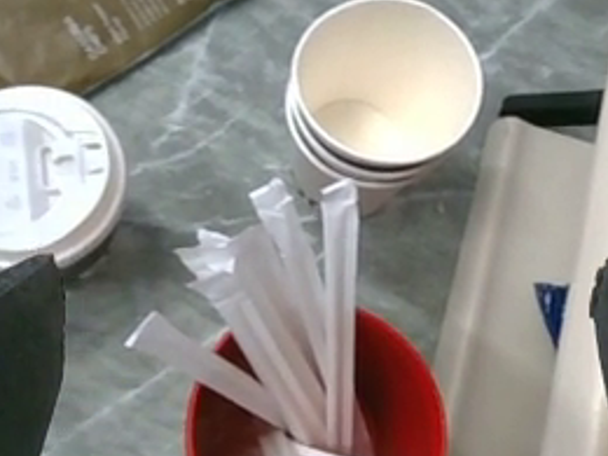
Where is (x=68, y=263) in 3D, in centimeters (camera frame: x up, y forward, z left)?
(-1.5, 42.7, 10.6)

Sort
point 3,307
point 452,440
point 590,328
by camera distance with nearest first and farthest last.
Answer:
point 3,307, point 590,328, point 452,440

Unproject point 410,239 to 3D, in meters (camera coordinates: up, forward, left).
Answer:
(-0.007, 0.559, -0.065)

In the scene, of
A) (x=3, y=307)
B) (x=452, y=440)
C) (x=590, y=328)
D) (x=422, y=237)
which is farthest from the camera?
(x=422, y=237)

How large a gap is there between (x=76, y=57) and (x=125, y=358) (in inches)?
6.99

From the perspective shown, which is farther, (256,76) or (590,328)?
(256,76)

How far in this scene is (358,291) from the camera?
54.8 cm

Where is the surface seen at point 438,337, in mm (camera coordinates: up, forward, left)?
(-63, 536, -78)

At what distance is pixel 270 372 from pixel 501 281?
192 millimetres

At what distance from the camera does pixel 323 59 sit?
46.2cm

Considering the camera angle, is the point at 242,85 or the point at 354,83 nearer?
the point at 354,83

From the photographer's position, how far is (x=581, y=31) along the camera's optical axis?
2.004ft

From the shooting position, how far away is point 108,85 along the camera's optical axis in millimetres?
563

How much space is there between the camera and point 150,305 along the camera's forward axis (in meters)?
0.532

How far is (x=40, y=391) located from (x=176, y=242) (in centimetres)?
40.4

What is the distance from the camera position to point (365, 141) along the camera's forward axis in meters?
0.520

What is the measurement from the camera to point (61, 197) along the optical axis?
0.422 metres

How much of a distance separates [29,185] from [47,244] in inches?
1.18

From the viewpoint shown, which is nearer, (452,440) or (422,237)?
(452,440)

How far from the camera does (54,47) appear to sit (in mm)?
542

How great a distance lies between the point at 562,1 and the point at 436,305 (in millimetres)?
234

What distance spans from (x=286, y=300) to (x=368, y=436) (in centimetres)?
13.0

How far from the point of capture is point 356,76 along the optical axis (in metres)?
0.499
